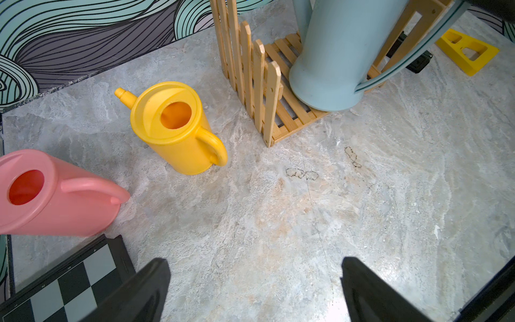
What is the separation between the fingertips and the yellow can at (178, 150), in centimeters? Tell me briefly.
19 cm in a straight line.
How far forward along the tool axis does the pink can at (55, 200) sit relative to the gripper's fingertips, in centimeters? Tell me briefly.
I'd say 11 cm.
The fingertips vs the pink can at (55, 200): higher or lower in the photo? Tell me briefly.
In the photo, the fingertips appear lower than the pink can at (55, 200).
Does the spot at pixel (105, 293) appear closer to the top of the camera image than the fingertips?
No.
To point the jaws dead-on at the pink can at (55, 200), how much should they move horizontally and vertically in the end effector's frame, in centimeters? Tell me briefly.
You'd move 23 cm to the left and 4 cm down.
